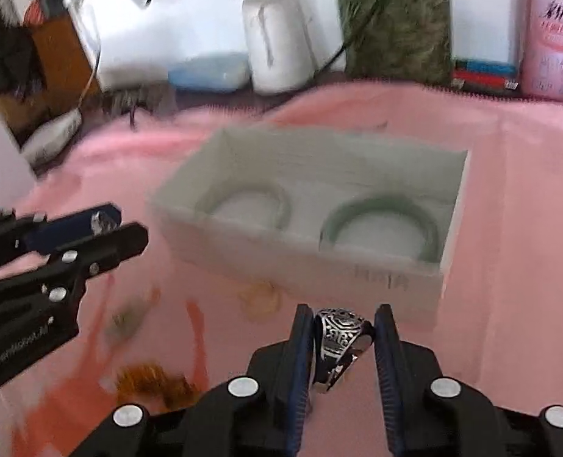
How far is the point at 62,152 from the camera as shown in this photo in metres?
0.496

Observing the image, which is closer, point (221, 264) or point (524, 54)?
point (221, 264)

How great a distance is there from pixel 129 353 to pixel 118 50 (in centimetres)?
58.0

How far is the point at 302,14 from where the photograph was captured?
0.389 m

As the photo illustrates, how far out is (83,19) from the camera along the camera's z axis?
55.6 centimetres

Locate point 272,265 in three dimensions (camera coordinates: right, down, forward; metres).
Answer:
(-0.005, 0.020, 0.203)

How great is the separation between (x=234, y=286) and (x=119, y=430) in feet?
0.550

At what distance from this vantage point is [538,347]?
0.482 feet

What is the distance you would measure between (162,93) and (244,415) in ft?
1.840

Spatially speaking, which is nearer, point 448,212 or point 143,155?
point 448,212

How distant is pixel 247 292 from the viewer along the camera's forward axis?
0.223 meters

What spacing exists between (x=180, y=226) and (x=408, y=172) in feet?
0.483

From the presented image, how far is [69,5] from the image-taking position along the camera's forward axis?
1.686ft

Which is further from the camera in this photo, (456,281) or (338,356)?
(456,281)

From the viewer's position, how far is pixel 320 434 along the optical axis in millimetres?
154

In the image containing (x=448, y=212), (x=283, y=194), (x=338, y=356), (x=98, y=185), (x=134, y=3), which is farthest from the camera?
(x=134, y=3)

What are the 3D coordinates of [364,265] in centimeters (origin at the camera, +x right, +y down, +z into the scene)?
(3.7, 1.7, 16.4)

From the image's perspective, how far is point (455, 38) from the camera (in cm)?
34.1

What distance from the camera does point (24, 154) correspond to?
1.650ft

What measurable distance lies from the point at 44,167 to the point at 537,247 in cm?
59.3

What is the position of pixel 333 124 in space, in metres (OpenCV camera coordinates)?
(0.045, -0.094, 0.326)

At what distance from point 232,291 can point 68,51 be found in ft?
7.023

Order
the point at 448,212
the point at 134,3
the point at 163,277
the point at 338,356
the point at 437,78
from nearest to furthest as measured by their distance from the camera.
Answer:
the point at 338,356, the point at 448,212, the point at 163,277, the point at 437,78, the point at 134,3
